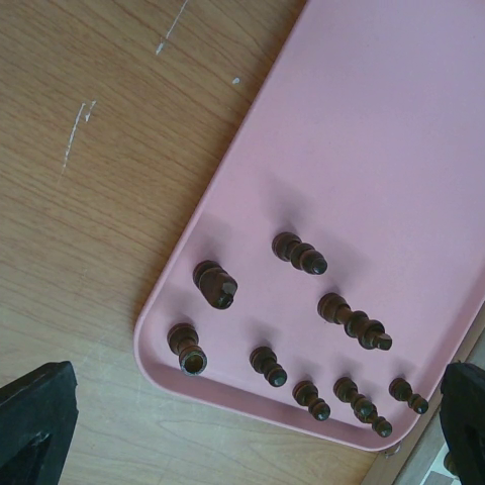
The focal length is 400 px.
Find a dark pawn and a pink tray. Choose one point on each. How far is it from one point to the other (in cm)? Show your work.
Dark pawn: pixel (287, 247), depth ~ 22.1 cm
Pink tray: pixel (408, 128), depth ~ 24.5 cm
Gap across the image ~ 10.7 cm
Depth gap = 24.5 - 22.1 = 2.4 cm
Total distance = sqrt(gap across the image**2 + depth gap**2) = sqrt(10.7**2 + 2.4**2) = 11.0 cm
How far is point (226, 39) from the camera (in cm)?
19.7
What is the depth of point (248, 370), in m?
0.240
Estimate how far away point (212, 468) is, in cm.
24.8
